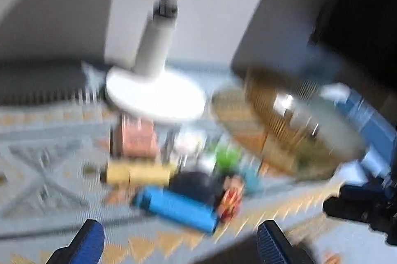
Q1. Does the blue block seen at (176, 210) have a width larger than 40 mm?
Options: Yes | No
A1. No

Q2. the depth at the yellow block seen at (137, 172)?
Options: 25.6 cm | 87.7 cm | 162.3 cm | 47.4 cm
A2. 25.6 cm

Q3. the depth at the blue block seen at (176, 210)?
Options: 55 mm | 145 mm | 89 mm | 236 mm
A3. 236 mm

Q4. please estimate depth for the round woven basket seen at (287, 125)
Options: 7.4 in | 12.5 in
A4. 12.5 in

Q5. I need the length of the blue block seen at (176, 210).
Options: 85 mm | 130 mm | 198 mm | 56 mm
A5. 85 mm

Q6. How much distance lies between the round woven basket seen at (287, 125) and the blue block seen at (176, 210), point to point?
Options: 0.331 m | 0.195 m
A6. 0.195 m

